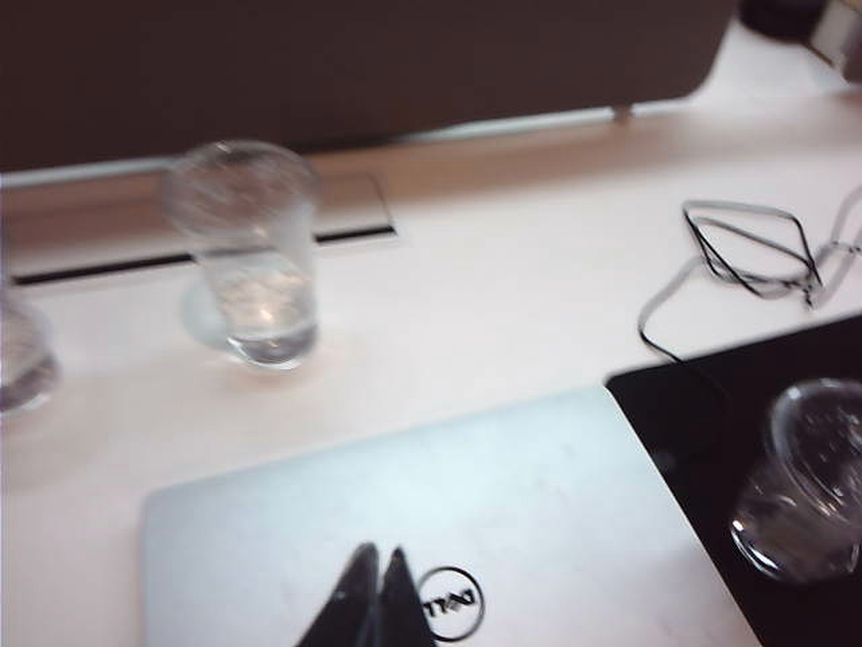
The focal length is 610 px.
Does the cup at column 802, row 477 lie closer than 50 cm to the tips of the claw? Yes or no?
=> yes
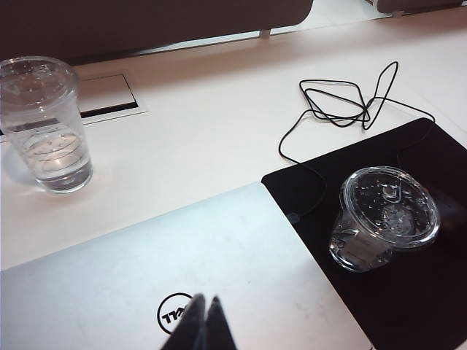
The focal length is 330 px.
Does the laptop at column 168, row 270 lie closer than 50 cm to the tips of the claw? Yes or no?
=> yes
